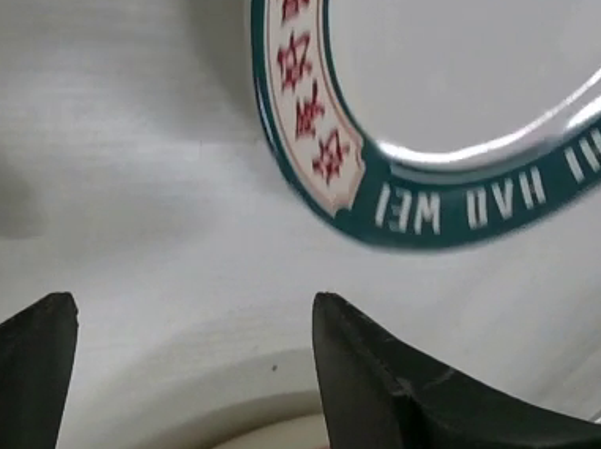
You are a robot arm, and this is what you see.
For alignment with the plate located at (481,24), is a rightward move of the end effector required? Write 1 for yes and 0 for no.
1
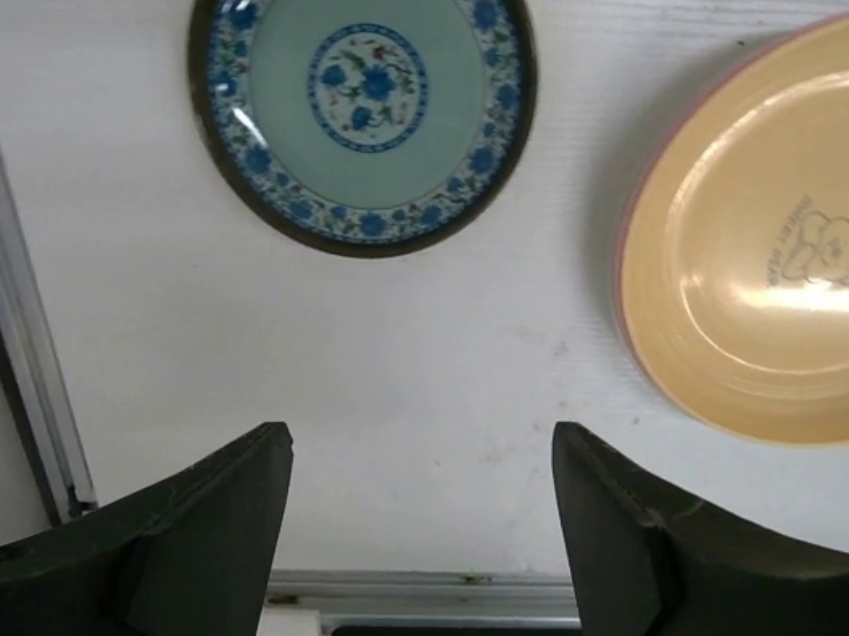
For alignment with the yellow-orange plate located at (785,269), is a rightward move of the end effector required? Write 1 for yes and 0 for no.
1
